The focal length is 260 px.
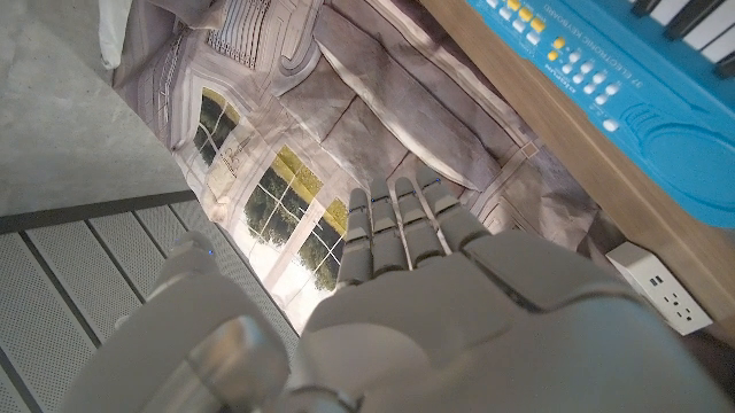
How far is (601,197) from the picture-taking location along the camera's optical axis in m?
0.464

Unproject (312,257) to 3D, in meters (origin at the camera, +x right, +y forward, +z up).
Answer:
(-0.137, 0.726, -0.117)

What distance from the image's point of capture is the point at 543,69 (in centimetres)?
22.3

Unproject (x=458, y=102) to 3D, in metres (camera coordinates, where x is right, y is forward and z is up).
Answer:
(0.224, 0.586, 0.233)

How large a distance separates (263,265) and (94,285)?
91.7cm

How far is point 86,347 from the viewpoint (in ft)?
3.247

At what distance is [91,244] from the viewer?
46.20 inches

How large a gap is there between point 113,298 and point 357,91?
1.344 metres

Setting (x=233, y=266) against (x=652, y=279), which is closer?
(x=652, y=279)

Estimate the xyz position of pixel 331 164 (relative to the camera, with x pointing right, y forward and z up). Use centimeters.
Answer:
(-7.6, 64.5, 11.2)

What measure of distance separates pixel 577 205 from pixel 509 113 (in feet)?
0.730

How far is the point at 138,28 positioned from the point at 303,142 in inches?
26.21

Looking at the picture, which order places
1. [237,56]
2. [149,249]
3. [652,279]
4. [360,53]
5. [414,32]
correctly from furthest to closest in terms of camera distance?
[149,249], [237,56], [360,53], [414,32], [652,279]

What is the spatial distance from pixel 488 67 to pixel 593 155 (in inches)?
9.15

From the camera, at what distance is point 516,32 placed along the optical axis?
0.729 feet

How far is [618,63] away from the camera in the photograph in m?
0.163

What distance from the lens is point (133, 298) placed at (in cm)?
117.5

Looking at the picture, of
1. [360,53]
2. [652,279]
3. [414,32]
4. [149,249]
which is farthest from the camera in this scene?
[149,249]

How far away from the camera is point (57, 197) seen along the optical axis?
3.615 ft

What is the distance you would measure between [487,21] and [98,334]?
5.082 ft

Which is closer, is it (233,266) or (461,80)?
(461,80)

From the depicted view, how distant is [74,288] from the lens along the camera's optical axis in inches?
41.75
